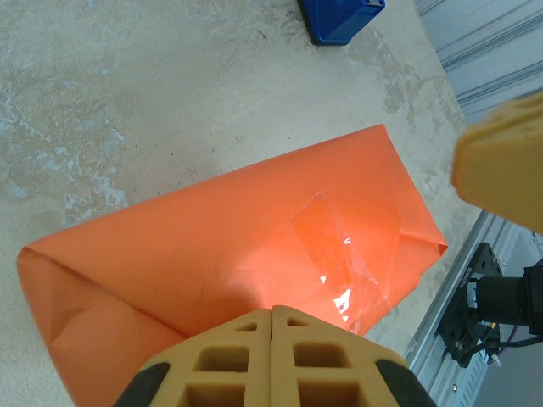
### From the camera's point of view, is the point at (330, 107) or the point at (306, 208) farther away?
the point at (330, 107)

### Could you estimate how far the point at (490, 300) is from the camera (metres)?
roughly 0.429 m

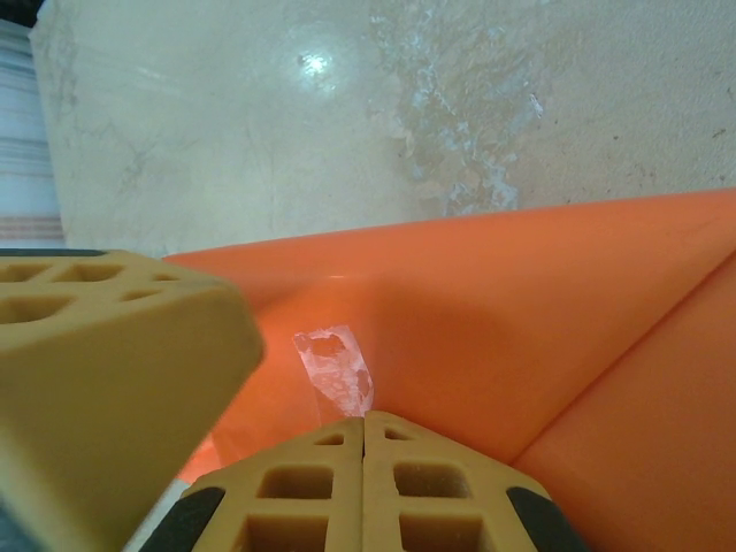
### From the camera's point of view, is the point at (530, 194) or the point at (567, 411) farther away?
the point at (530, 194)

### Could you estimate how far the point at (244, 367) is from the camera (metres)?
roughly 0.075 m

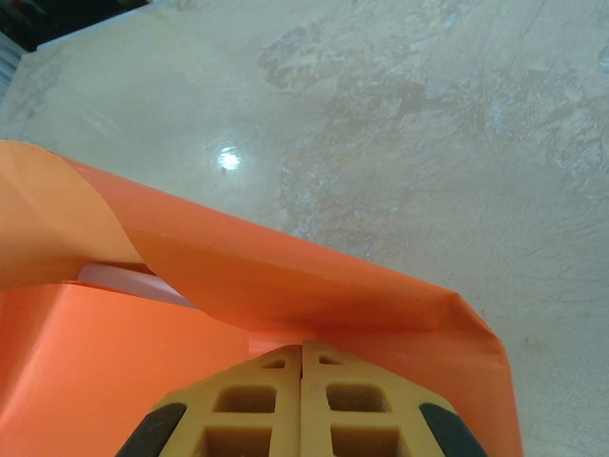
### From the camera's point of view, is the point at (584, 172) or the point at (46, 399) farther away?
the point at (584, 172)

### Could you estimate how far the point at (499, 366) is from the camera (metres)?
roughly 0.080 m

